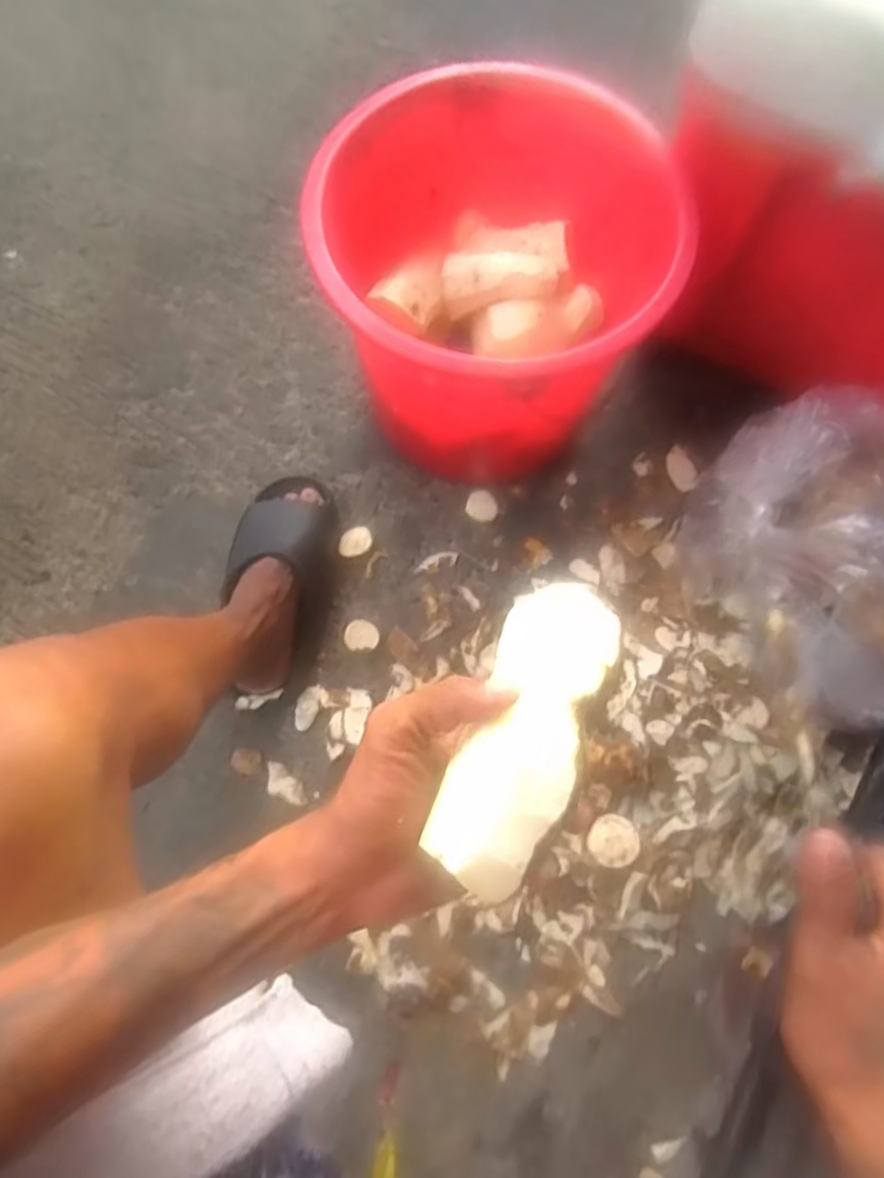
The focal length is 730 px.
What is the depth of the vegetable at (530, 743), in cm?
32.8
